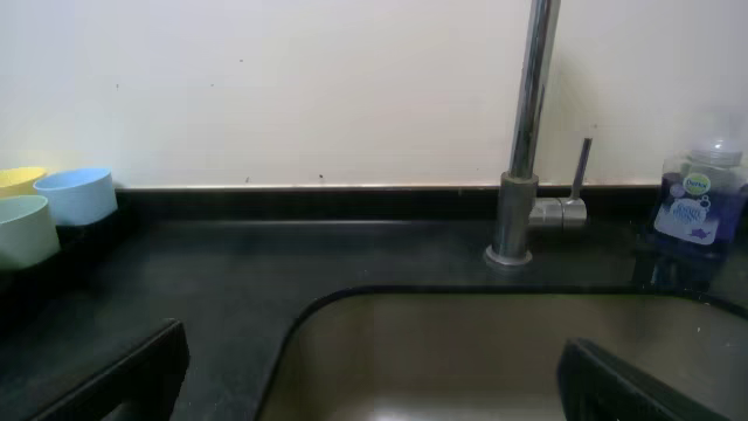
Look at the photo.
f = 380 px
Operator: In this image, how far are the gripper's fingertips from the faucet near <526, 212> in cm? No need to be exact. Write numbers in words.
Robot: Thirty-five centimetres
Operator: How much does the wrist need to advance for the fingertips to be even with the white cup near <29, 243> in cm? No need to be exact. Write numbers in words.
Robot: Twenty-four centimetres
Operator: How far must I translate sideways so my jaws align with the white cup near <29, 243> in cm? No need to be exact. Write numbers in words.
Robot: Left: thirty-four centimetres
